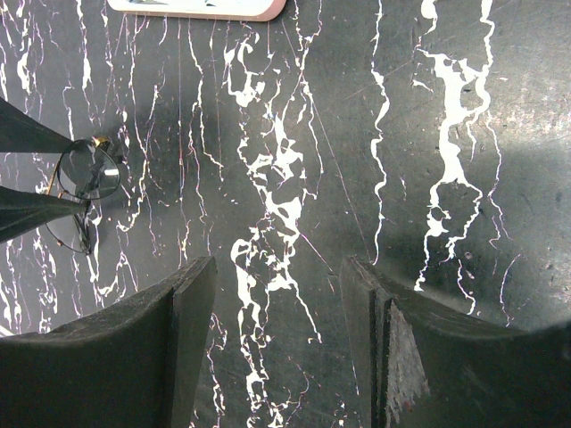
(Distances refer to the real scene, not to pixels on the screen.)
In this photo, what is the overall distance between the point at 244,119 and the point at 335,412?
0.206 m

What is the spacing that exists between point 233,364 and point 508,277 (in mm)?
206

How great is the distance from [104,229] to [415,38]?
1.040ft

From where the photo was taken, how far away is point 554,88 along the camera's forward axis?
0.149 meters

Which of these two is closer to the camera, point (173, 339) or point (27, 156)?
point (173, 339)

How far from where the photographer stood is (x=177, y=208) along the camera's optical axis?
28.6cm

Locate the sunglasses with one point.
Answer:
(85, 183)

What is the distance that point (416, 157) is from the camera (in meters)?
0.183

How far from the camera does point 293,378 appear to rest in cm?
24.8

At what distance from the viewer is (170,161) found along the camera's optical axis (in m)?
0.282

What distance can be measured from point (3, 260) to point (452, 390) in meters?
0.626

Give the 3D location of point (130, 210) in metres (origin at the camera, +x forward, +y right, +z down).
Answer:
(0.320, -0.142, -0.006)

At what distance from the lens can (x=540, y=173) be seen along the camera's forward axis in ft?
0.510

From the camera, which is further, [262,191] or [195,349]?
[262,191]

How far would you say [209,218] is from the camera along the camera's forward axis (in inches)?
10.57

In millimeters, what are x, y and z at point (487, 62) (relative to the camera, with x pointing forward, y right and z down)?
(160, 93, -71)

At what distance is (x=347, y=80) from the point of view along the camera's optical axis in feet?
0.643

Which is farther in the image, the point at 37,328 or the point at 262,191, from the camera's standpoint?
the point at 37,328
